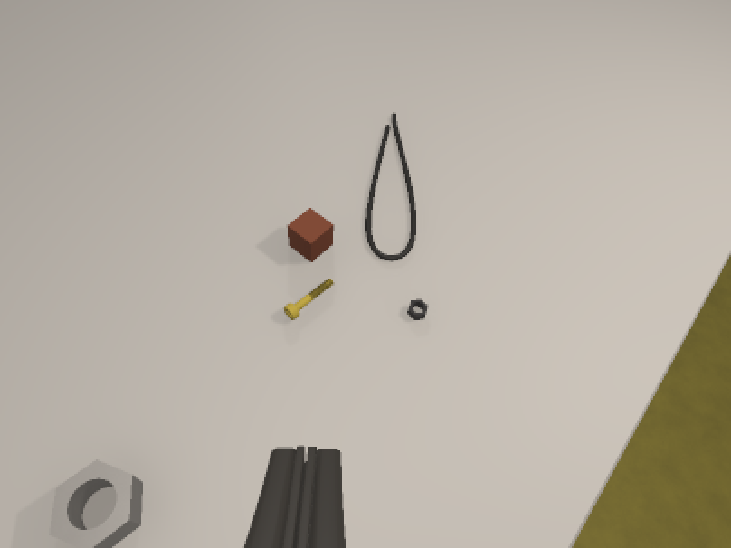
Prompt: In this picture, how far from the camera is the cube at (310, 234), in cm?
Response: approximately 36.0 centimetres

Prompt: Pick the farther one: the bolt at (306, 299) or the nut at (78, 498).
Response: the bolt

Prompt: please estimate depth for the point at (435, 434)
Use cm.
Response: approximately 31.1 centimetres

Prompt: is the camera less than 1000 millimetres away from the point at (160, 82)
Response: yep

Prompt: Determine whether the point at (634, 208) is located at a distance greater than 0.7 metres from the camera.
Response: nope

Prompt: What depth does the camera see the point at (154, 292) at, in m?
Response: approximately 0.351 metres

